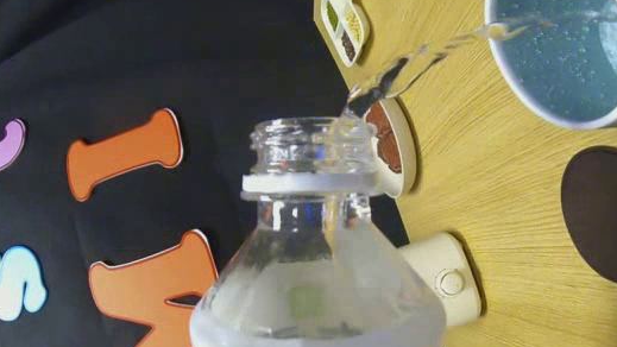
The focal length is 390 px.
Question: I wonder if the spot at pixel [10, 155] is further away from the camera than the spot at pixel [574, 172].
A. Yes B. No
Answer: A

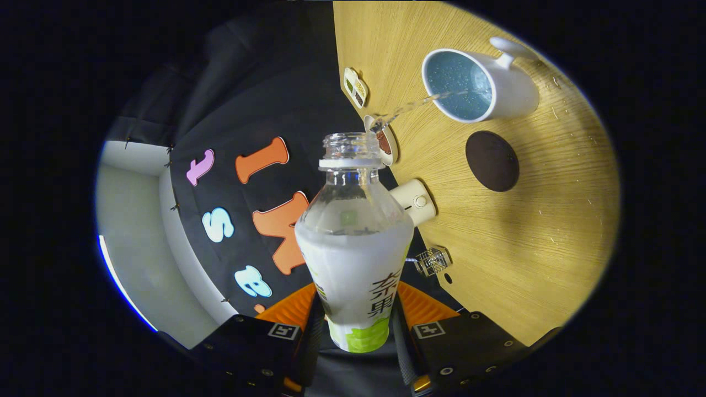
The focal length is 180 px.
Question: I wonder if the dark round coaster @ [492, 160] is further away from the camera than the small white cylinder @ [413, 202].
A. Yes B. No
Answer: B

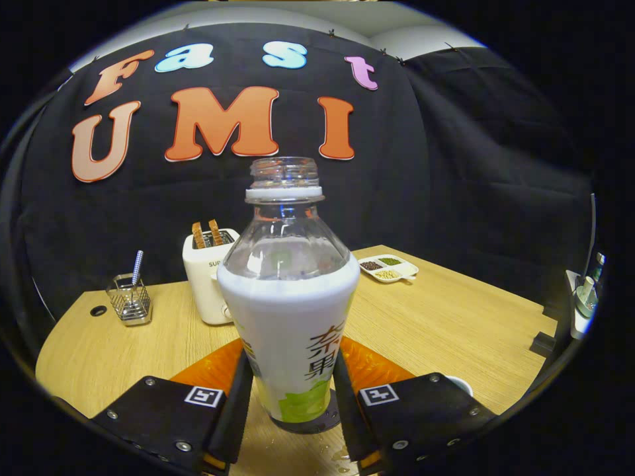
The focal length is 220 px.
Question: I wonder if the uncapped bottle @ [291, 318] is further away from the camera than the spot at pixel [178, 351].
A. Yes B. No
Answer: B

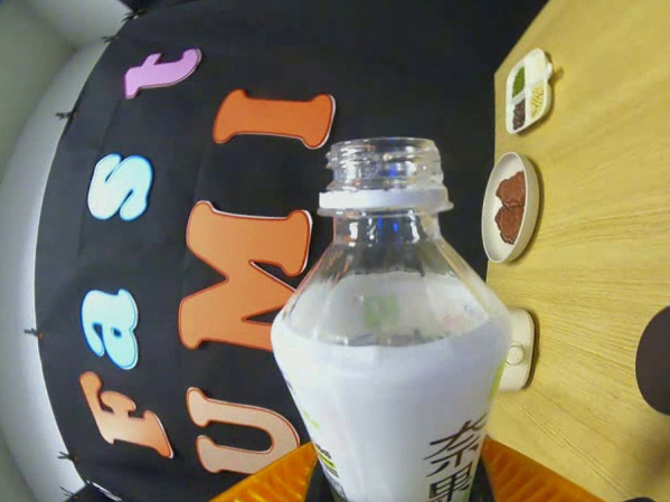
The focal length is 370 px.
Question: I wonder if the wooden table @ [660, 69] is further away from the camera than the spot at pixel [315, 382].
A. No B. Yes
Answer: B

